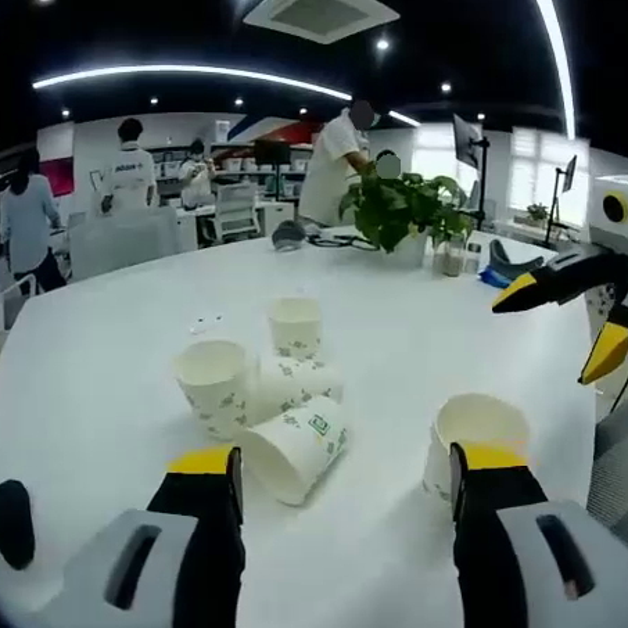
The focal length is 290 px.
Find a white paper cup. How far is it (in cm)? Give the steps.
Location: (295, 318)
Edge pixels: (271, 328), (320, 328)
Span in the image = 320 - 271 = 49 px
True span ≈ 6.0 cm
Depth = focal length · true span / span in the image = 290 · 6.0 / 49 = 35.5 cm
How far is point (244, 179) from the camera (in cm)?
498.1
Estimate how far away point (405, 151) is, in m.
5.684
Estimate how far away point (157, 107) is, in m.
3.455
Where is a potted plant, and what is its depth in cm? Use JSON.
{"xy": [409, 207], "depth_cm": 73.6}
